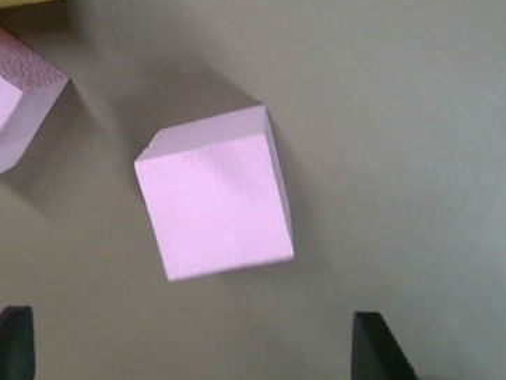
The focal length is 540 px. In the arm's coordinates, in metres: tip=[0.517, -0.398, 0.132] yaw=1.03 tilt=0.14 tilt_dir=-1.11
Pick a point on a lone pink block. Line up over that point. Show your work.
Lone pink block: pixel (214, 194)
Spot straight below the gripper: (218, 238)
Offset right in the picture ≈ -0.001 m
Offset up in the picture ≈ 0.021 m
Picture right, in the arm's axes = (cos(yaw), sin(yaw)) = (cos(1.03), sin(1.03)) = (0.515, 0.857)
Picture up, in the arm's axes = (-sin(yaw), cos(yaw)) = (-0.857, 0.515)
Move = offset right * picture right + offset up * picture up = -0.001 * (0.515, 0.857) + 0.021 * (-0.857, 0.515) = (-0.019, 0.010) m
Goal = tip + move = (0.517, -0.398) + (-0.019, 0.010) = (0.498, -0.388) m
Distance to move = sqrt((-0.019)^2 + 0.010^2) = 0.021 m
Already lined up (within 0.02 m)? 0.021 >= 0.02, so no
